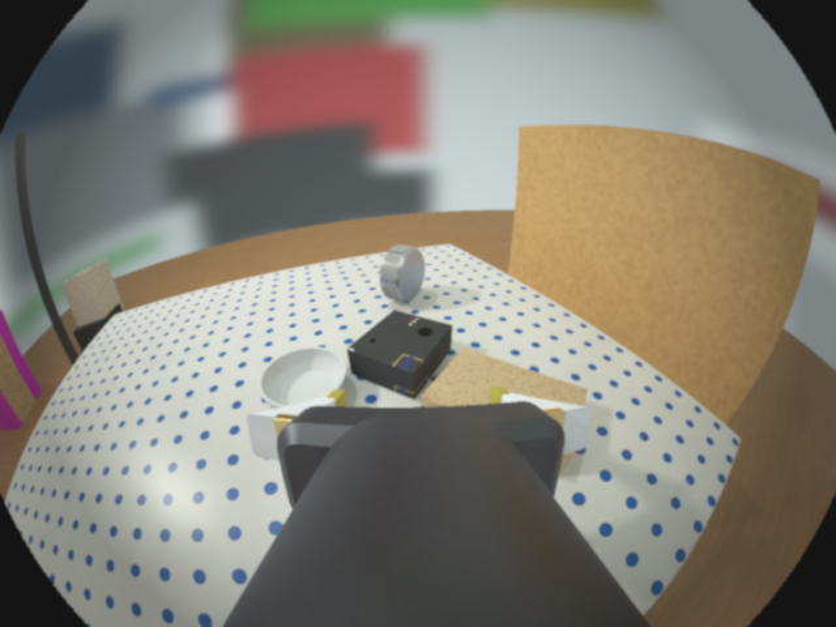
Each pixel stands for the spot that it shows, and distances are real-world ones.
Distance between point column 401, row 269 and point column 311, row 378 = 18.9 cm
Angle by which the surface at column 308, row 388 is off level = 0 deg
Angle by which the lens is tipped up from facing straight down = 60 deg
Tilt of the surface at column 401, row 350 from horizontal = 0 deg
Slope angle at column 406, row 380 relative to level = 90 deg
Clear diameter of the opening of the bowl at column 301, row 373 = 8.3 cm
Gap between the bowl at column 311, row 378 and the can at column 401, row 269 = 14.1 cm
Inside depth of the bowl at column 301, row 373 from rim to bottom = 2.1 cm
